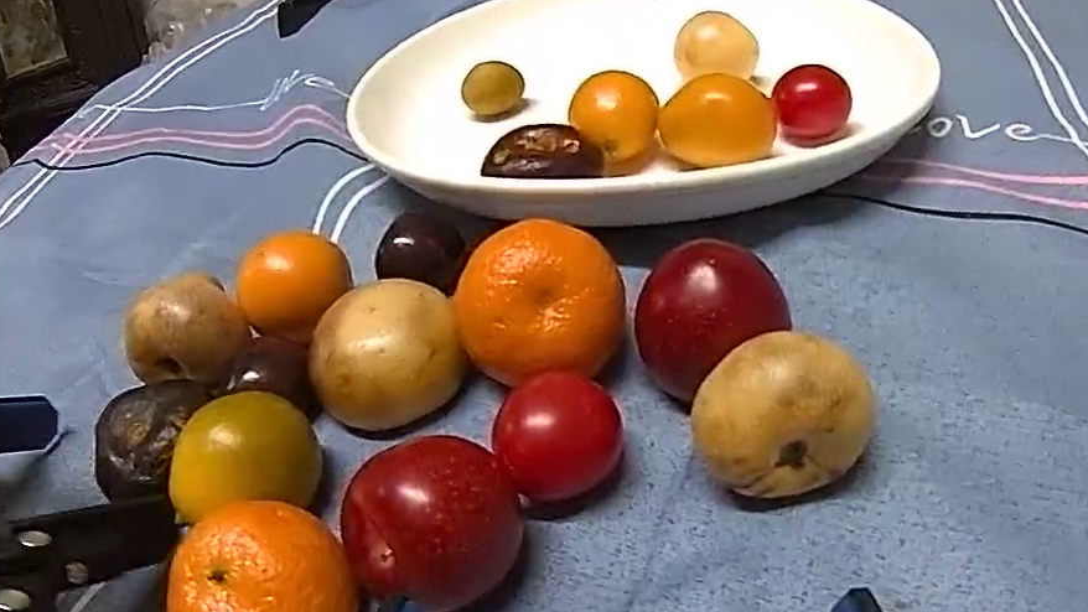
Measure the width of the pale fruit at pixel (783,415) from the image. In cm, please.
4.0 cm
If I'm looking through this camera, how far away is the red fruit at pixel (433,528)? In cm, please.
14.4 cm
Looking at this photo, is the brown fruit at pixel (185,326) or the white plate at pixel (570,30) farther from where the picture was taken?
The white plate
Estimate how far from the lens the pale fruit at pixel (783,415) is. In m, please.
0.158 m
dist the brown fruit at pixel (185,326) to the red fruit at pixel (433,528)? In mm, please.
120 mm
